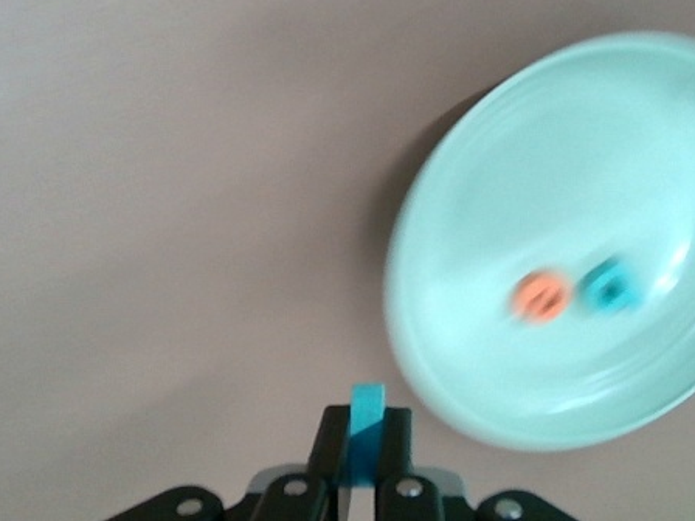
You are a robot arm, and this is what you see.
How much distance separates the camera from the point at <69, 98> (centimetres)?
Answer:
23.2 cm
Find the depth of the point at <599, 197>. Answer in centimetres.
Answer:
27.1 cm
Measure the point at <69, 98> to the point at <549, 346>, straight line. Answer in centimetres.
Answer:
23.9 cm
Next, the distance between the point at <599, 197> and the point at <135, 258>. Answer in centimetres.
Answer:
20.8 cm
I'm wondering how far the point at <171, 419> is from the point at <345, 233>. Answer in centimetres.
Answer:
12.0 cm
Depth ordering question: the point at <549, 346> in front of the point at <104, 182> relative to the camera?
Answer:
no
